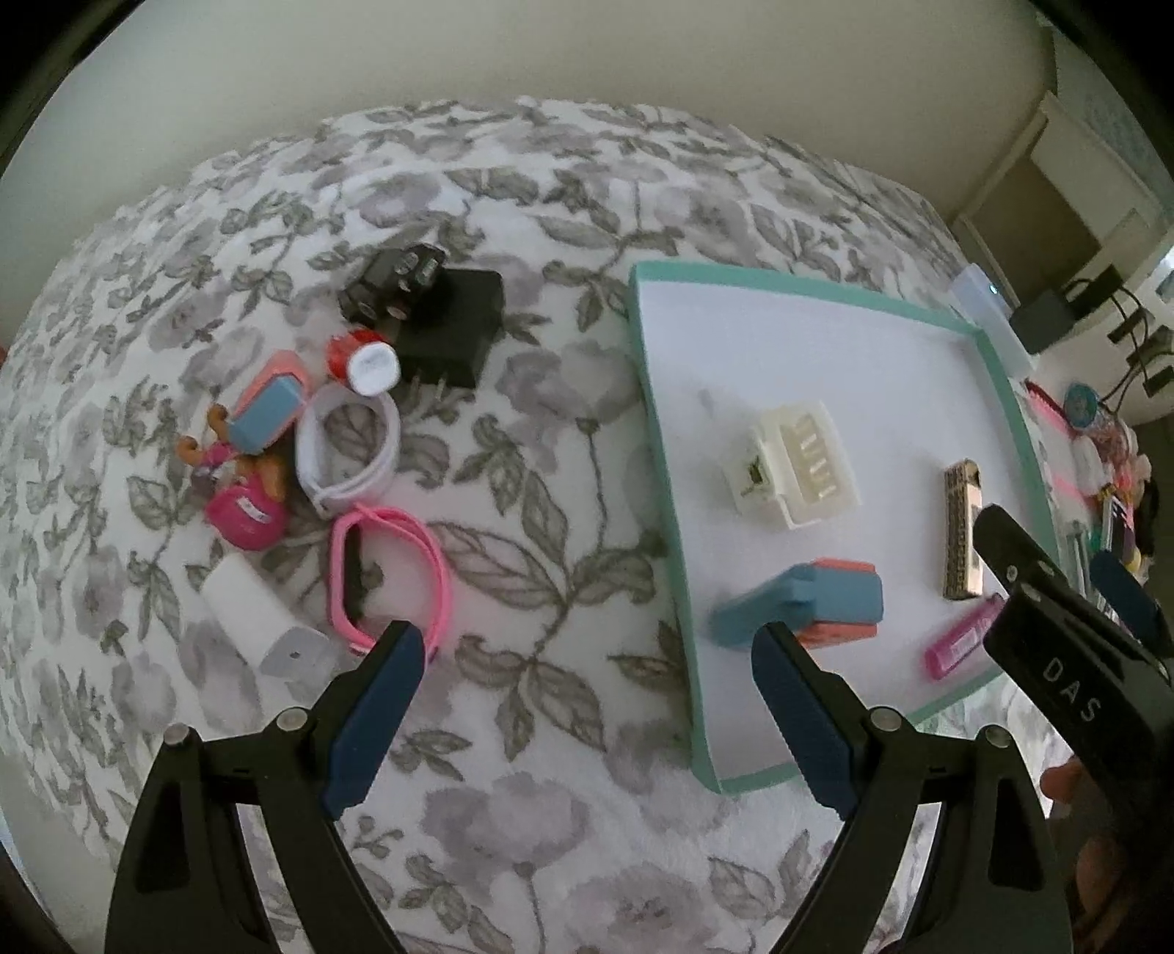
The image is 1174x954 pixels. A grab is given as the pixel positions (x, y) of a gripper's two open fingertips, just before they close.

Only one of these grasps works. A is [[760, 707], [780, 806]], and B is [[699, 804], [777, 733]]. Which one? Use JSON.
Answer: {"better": "A", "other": "off_balance"}

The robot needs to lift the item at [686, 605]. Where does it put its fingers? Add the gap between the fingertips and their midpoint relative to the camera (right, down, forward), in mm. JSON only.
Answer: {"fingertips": [[638, 714], [727, 699]], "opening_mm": 37, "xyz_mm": [39, 79, 161]}

